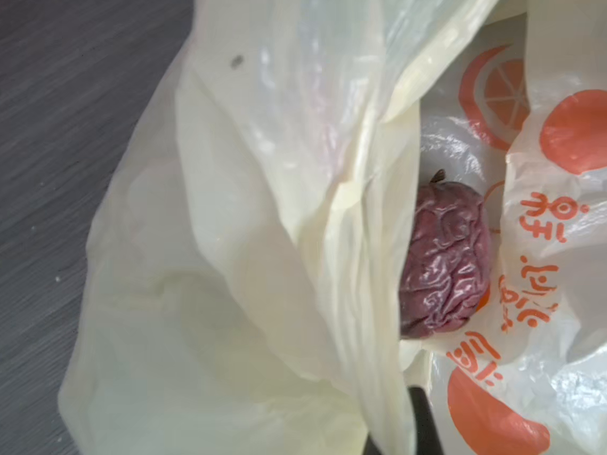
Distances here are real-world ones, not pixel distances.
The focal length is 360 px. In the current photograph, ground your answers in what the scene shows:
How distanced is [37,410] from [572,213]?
0.285 m

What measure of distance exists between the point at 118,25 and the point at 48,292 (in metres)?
0.138

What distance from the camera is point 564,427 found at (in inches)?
4.84

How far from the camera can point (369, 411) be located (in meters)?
0.074

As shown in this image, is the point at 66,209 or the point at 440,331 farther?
the point at 66,209

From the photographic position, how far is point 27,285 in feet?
0.761

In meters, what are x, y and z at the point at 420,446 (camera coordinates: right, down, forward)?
(0.024, 0.042, 0.071)

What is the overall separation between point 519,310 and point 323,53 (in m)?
0.125

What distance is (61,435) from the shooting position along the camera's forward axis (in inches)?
9.46

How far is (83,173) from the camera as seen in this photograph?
0.225 m

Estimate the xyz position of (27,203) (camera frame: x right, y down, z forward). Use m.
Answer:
(-0.136, -0.013, 0.227)

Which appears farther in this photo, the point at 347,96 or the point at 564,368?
the point at 564,368

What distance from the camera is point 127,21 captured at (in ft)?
0.707

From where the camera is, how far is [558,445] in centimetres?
12.6

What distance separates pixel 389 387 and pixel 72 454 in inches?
9.19

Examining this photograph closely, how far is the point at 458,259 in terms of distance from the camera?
0.459 ft

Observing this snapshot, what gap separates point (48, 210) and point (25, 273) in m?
0.033

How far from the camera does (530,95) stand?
12.5cm

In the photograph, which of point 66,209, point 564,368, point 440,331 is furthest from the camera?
point 66,209

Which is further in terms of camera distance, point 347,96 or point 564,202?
point 564,202

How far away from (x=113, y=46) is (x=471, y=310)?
22.2 centimetres

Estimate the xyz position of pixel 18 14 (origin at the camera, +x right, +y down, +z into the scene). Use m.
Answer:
(-0.138, -0.101, 0.218)

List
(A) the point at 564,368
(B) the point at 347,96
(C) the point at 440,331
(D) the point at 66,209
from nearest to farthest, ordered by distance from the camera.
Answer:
1. (B) the point at 347,96
2. (A) the point at 564,368
3. (C) the point at 440,331
4. (D) the point at 66,209
